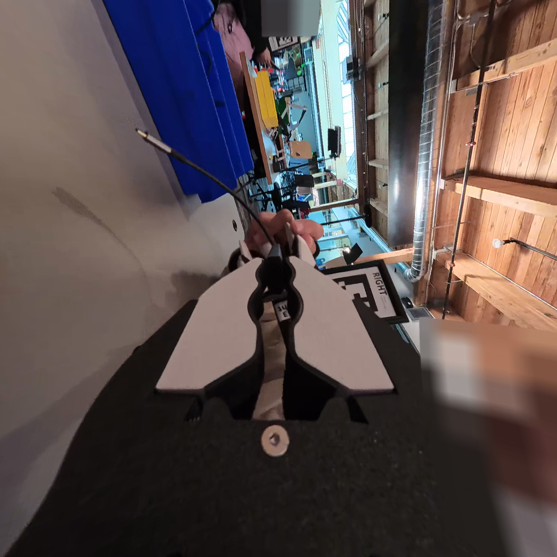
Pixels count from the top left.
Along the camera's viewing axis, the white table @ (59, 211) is 0.20 m out.
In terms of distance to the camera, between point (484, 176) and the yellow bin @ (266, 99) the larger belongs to point (484, 176).
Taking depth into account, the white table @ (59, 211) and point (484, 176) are 4.67 m apart.
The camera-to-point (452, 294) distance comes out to 4.47 m.
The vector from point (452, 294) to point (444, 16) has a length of 4.02 m.
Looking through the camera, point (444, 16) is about 2.63 m away.
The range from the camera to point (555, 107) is 2.33 m.
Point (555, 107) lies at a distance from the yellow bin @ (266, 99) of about 2.96 m.
